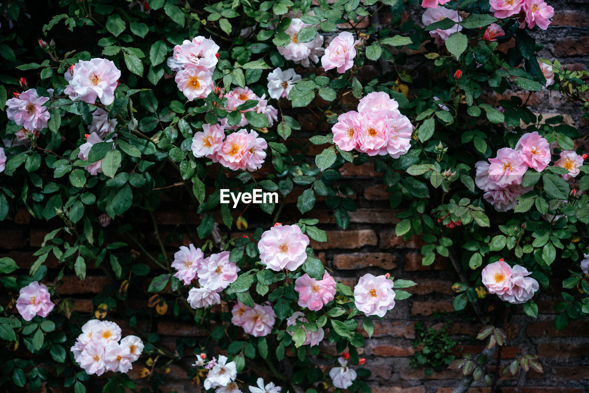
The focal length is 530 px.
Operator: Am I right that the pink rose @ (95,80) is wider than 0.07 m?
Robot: Yes.
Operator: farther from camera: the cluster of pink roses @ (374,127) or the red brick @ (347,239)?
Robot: The red brick.
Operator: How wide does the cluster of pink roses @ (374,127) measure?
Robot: 0.19 m.
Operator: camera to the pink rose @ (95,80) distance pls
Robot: 1.24 m.
